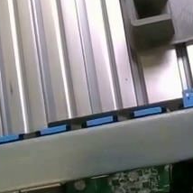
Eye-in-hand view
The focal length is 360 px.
Find the depth of the point at x=31, y=121. (Unit: millimeters) -> ~319 mm
Is the point at x=14, y=161 less than 53 mm from the camera? Reply YES or NO. -> NO
The point at x=170, y=23 is how far from the camera? (Unit: millimeters) -> ~262 mm
What's the depth of the point at x=40, y=19 in this frame? (Unit: millimeters) -> ~326 mm
